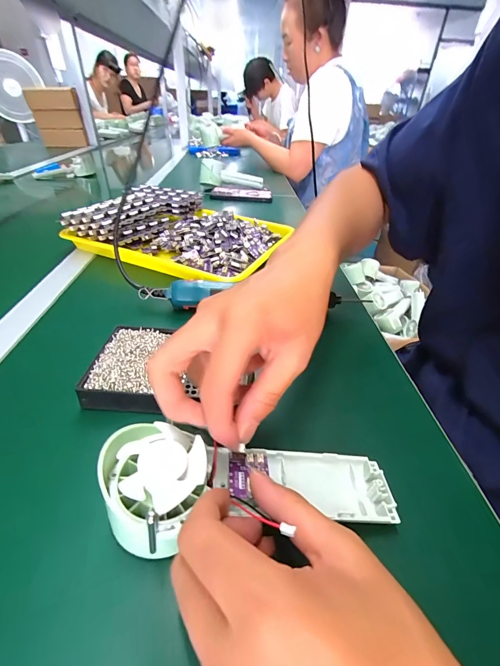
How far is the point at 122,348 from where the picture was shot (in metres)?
0.290

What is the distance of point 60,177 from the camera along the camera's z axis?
0.944 meters

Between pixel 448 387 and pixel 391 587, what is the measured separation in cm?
29.1

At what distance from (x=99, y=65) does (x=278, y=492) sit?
2.913 m

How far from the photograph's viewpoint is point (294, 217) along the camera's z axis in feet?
2.984

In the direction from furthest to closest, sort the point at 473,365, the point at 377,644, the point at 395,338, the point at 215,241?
the point at 395,338 → the point at 215,241 → the point at 473,365 → the point at 377,644

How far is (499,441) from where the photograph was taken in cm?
29.6

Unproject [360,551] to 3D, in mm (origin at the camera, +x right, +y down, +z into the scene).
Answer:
(50, 98, 140)

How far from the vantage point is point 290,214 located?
90.2 cm

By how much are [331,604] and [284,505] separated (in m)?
0.053

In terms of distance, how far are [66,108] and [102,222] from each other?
1285mm

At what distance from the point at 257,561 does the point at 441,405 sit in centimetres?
31.6

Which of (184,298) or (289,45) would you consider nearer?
(184,298)

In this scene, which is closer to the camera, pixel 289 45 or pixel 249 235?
pixel 249 235

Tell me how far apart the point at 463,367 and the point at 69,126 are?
173.3 cm

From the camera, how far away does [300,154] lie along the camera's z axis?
106.3 centimetres

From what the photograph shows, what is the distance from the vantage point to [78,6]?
1.164 meters

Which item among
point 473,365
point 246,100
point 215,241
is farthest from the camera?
point 246,100

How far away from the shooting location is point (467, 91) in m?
0.247

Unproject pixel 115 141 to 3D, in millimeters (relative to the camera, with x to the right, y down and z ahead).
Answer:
(-734, -1047, 1709)

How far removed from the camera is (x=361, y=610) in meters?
0.112

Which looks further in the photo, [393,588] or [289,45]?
[289,45]

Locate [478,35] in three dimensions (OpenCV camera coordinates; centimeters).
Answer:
(89.8, -116.9, 123.2)
